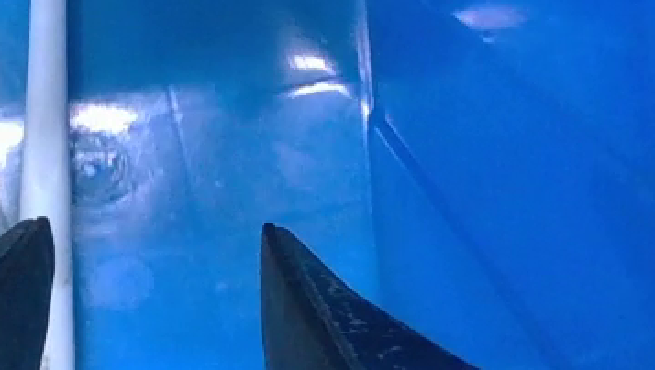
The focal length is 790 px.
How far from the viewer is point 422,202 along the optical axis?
16.6 centimetres

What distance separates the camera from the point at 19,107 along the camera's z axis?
15.4 centimetres

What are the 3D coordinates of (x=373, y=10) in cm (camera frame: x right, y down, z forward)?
(0.9, -3.5, 16.1)

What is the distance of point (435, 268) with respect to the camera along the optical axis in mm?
169

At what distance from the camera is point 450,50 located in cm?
13.7

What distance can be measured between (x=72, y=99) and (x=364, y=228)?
76 millimetres

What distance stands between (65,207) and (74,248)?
0.055 feet

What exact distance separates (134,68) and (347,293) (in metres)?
0.075

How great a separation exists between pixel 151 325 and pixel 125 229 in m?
0.030

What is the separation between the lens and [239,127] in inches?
6.76

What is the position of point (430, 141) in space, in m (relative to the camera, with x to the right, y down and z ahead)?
(0.019, -0.008, 0.154)

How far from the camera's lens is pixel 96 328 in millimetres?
191

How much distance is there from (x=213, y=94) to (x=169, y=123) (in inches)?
0.45

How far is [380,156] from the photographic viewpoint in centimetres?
18.0

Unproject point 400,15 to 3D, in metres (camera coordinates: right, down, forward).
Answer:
(0.013, -0.031, 0.150)

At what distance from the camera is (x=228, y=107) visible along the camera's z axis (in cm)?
16.9

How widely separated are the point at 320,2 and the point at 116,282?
81 mm

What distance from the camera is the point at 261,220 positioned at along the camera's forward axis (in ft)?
0.610
